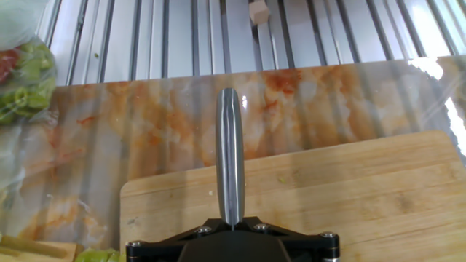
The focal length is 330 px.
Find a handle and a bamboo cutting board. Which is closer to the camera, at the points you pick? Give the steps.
Handle: pixel (228, 129), depth ≈ 16.4 cm
Bamboo cutting board: pixel (374, 190), depth ≈ 32.0 cm
Compare the depths: 16.4 < 32.0
Closer: handle
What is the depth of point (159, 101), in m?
0.400
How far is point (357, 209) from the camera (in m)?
0.312
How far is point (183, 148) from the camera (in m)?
0.370
